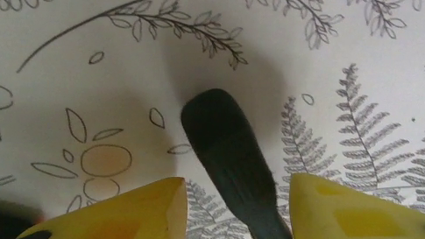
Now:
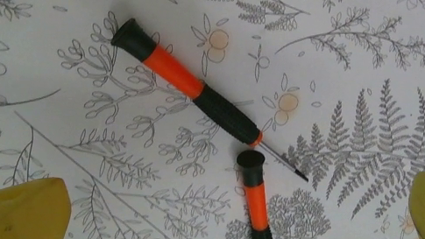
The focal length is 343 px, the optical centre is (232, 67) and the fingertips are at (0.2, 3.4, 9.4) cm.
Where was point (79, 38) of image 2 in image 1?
out of view
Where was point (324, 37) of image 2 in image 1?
[149, 5]
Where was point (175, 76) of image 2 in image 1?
out of view
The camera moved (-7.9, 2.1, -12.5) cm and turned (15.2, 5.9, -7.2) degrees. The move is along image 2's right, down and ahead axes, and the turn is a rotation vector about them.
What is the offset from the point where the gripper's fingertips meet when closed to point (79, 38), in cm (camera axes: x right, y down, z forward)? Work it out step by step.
Match in image 1: out of view, so can't triangulate
Depth ~ 15.9 cm
Right of the camera = (x - centre x) * depth / focal length = (79 - 232) * 15.9 / 343 = -7.1 cm
Down from the camera = (y - centre y) * depth / focal length = (38 - 67) * 15.9 / 343 = -1.3 cm
From the fingertips = (right, down, depth) - fingertips = (-7.1, -1.3, 15.9) - (0.2, 3.4, 9.4) = (-7.3, -4.7, 6.5) cm
If I closed now, would that point be between the fingertips? no
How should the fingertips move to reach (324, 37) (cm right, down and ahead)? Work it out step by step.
Match in image 1: (149, 5)
Lens distortion: small
With the camera's turn undone = (149, 5) rotated by (-15.2, -5.9, 7.2) degrees = (115, 84)
Shift in x = 115 - 324 = -209 px
Pixels from centre = 115 - 232 = -117 px
Depth = (focal length * move right - pixels from centre * move ahead) / shift = (343 * (-7.9) - (-117) * (-12.5)) / (-209) = (-2709.7 - 1462.5) / (-209) = -4172.2 / (-209) = 20.0 cm
Right of the camera = (x - centre x) * depth / focal length = (324 - 232) * 20.0 / 343 = 5.4 cm
Down from the camera = (y - centre y) * depth / focal length = (37 - 67) * 20.0 / 343 = -1.7 cm
From the fingertips = (right, down, depth) - fingertips = (5.4, -1.7, 20.0) - (0.2, 3.4, 9.4) = (5.2, -5.1, 10.6) cm
If I closed now, would that point be between the fingertips? no
